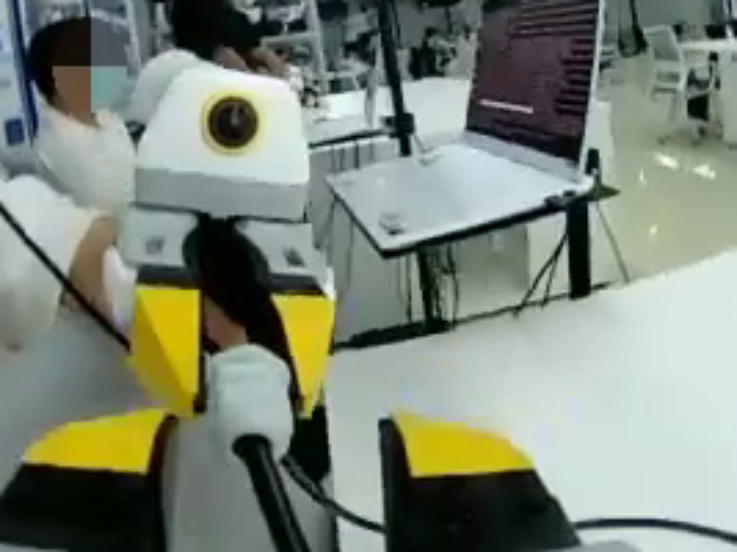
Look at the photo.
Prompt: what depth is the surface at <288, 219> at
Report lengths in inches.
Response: ~10.2 in

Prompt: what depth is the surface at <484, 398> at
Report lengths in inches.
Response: ~21.9 in

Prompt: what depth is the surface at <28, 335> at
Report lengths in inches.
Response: ~11.5 in

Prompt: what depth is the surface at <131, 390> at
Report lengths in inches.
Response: ~12.4 in

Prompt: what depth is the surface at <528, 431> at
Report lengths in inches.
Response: ~19.6 in

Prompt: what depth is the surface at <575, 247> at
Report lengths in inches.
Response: ~32.5 in

